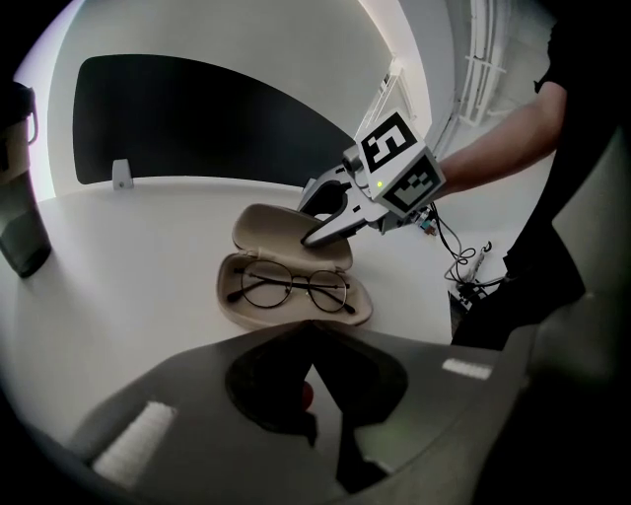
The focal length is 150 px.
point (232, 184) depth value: 360 mm.
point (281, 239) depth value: 198 mm.
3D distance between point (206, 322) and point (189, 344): 25 mm.
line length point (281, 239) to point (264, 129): 332 mm.
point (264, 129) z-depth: 316 mm.
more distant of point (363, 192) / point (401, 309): Point (401, 309).
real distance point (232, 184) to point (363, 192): 358 mm.
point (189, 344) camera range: 87 mm.
